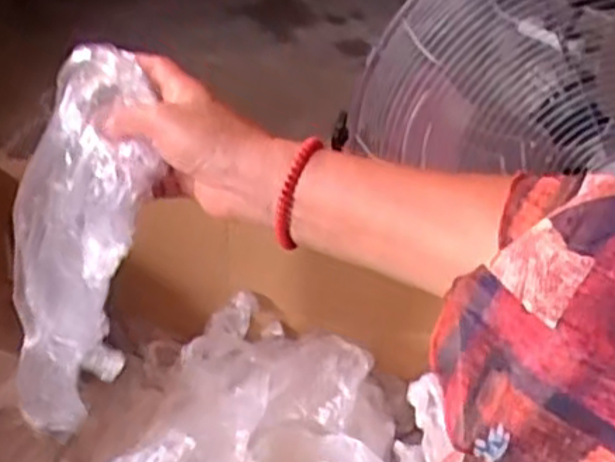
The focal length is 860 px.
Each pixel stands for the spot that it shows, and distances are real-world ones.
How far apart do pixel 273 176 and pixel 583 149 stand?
0.566 m

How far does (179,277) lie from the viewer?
0.838 m

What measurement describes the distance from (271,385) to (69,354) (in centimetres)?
21.9

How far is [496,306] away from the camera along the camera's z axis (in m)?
0.376

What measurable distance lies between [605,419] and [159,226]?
20.56 inches

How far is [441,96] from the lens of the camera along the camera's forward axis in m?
0.909

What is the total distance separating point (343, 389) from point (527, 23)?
0.463 m

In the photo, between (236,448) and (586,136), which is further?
(586,136)

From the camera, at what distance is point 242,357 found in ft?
2.639

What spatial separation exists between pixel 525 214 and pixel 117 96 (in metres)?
0.266

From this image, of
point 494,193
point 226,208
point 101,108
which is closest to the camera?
point 494,193

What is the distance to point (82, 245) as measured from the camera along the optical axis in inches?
20.65

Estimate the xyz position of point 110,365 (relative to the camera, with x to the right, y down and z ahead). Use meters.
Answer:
(-0.153, 0.104, 0.671)

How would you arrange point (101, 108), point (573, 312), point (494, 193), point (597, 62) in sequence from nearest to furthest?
point (573, 312) < point (494, 193) < point (101, 108) < point (597, 62)

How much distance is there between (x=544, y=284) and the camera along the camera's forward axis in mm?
356

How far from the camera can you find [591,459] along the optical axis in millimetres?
355

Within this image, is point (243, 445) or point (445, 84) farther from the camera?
point (445, 84)

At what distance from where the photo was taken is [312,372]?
0.755 meters

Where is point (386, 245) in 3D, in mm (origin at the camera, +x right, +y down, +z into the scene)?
(40, 7, 430)

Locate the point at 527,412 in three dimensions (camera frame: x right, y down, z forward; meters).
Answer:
(0.093, 0.076, 0.368)

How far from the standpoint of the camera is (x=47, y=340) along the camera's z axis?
0.593 m

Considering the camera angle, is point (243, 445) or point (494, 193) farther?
point (243, 445)

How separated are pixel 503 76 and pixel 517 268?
0.551 meters
